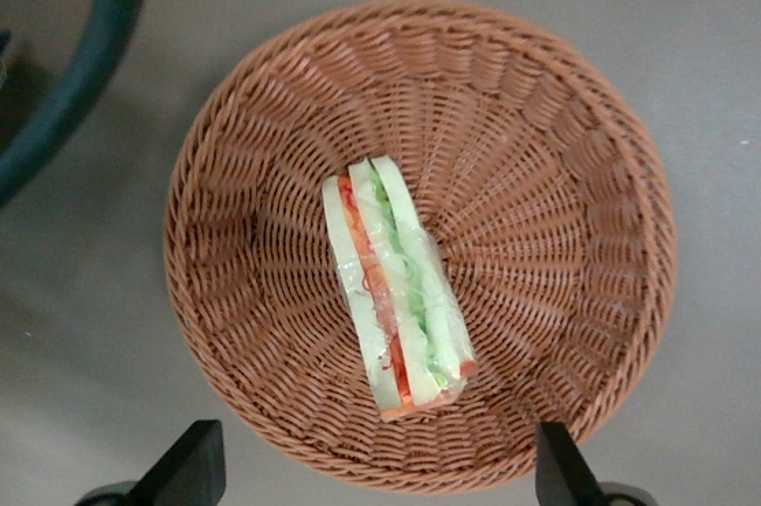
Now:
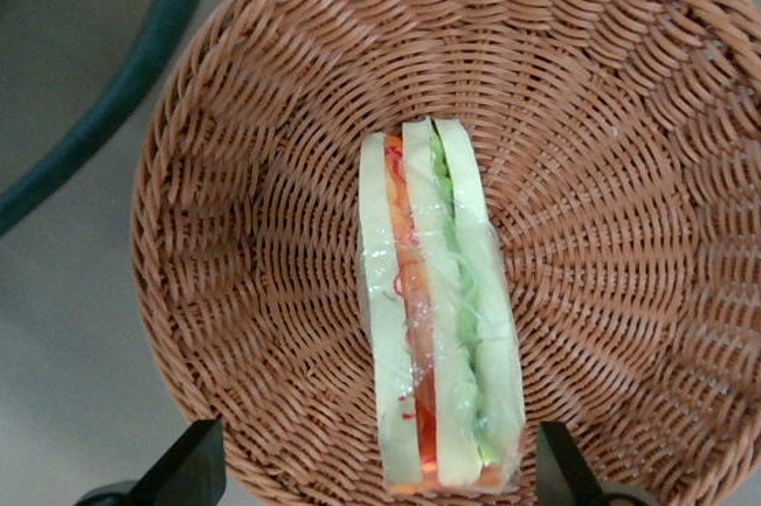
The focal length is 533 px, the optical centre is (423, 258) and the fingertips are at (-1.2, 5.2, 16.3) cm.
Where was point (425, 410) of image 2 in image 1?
[398, 362]
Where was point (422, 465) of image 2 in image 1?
[401, 397]
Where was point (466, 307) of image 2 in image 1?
[412, 289]
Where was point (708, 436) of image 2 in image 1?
[615, 345]
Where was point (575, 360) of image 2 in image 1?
[514, 311]
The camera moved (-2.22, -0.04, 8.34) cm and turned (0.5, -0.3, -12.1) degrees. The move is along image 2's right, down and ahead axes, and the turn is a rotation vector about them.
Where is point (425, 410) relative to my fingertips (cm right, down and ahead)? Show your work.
Match in image 1: (398, 362)
Lens distortion: small
With the camera's turn undone = (398, 362) rotated by (-0.5, 0.3, 12.1) degrees = (379, 359)
Disparity in y = 359 - 410 = -51 px
Pixels from centre = 359 - 258 = 101 px
Depth = (focal length * move down - pixels from centre * move ahead) / disparity = (533 * (-0.04) - 101 * 8.34) / (-51) = (-21.32 - 842.34) / (-51) = -863.66 / (-51) = 16.9 cm
Right of the camera = (x - centre x) * depth / focal length = (425 - 423) * 16.9 / 533 = 0.1 cm
Down from the camera = (y - centre y) * depth / focal length = (410 - 258) * 16.9 / 533 = 4.8 cm
Offset = (right, down, depth) - fingertips = (0.1, 4.8, 16.9) - (-1.2, 5.2, 16.3) = (1.3, -0.4, 0.6) cm
If I closed now, would that point be between the fingertips? maybe
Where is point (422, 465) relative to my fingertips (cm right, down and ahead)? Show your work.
Match in image 1: (401, 397)
Lens distortion: small
With the camera's turn undone = (401, 397) rotated by (-0.5, 0.3, 12.1) degrees = (375, 394)
Disparity in y = 394 - 465 = -71 px
Pixels from centre = 394 - 258 = 136 px
Depth = (focal length * move down - pixels from centre * move ahead) / disparity = (533 * (-0.04) - 136 * 8.34) / (-71) = (-21.32 - 1134.24) / (-71) = -1155.56 / (-71) = 16.3 cm
Right of the camera = (x - centre x) * depth / focal length = (422 - 423) * 16.3 / 533 = 0.0 cm
Down from the camera = (y - centre y) * depth / focal length = (465 - 258) * 16.3 / 533 = 6.3 cm
Offset = (right, down, depth) - fingertips = (0.0, 6.3, 16.3) - (-1.2, 5.2, 16.3) = (1.2, 1.1, 0.0) cm
If I closed now, would that point be between the fingertips? maybe
